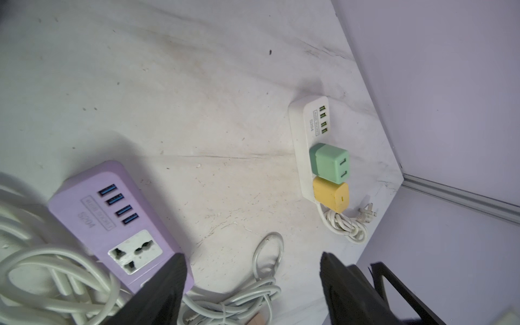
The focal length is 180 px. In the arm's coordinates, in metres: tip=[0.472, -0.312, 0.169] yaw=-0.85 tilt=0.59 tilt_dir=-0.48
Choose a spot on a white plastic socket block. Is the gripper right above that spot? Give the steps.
White plastic socket block: pixel (309, 112)
Where the gripper would land: (191, 177)
Error right in the picture ≈ 0.161 m
Error up in the picture ≈ 0.066 m
Picture right, in the arm's axes = (cos(yaw), sin(yaw)) = (cos(-0.85), sin(-0.85)) = (0.660, -0.751)
Picture up, in the arm's axes = (-sin(yaw), cos(yaw)) = (0.751, 0.660)
Move = error right × picture right + error up × picture up = 0.161 × (0.660, -0.751) + 0.066 × (0.751, 0.660) = (0.156, -0.077) m
New position = tip + move = (0.472, -0.312) + (0.156, -0.077) = (0.628, -0.389) m
Distance to move = √(0.156² + (-0.077)²) = 0.174 m
Lined up (within 0.02 m)? 0.174 ≥ 0.02, so no
